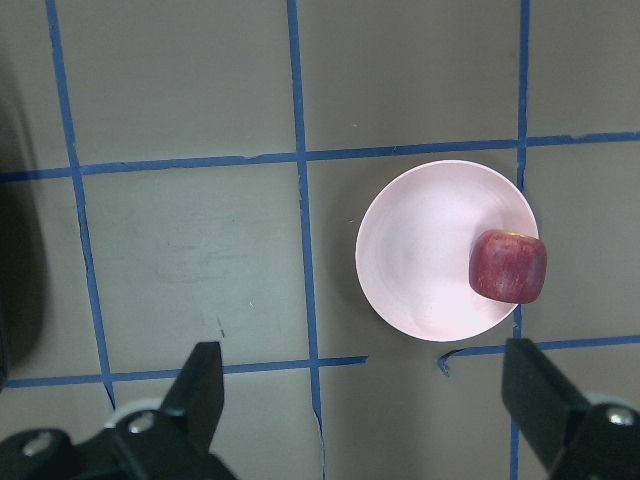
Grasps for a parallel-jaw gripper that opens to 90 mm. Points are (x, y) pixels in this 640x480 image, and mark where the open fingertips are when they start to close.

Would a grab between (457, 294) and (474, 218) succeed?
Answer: No

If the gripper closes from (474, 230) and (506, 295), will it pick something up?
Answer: No

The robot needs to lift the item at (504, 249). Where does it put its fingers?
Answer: [[482, 302], [529, 229]]

